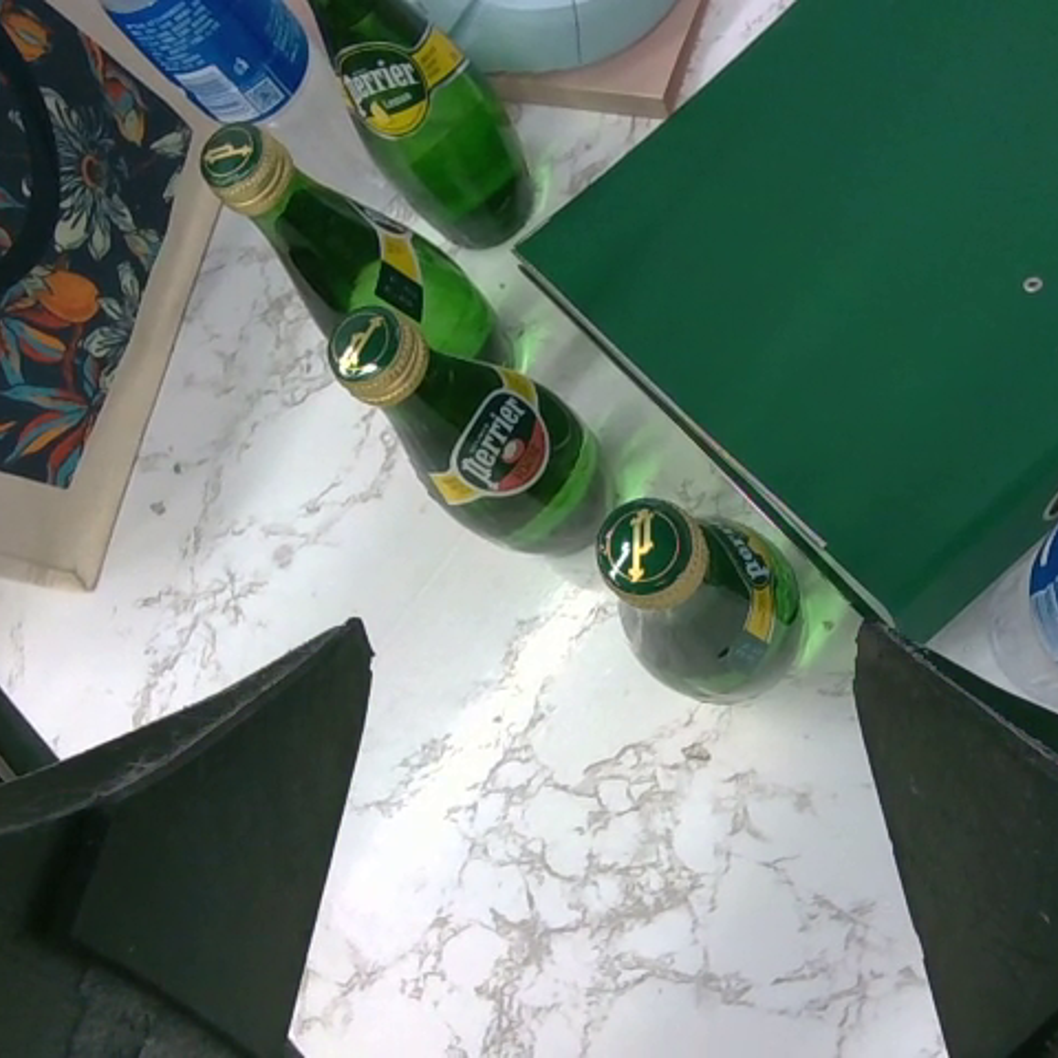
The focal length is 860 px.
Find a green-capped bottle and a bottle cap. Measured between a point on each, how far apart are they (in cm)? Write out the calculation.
Green-capped bottle: at (494, 446), depth: about 30.8 cm
Bottle cap: at (651, 556), depth: about 21.7 cm
Offset in the image plane: about 6.4 cm
Depth offset = 30.8 - 21.7 = 9.1 cm
Distance = sqrt(offset in the image plane^2 + depth offset^2) = sqrt(6.4^2 + 9.1^2) = 11.1 cm
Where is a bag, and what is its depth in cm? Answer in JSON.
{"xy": [62, 214], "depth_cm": 43.8}
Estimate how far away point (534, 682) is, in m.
0.41
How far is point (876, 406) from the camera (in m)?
0.34
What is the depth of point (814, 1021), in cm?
35.2
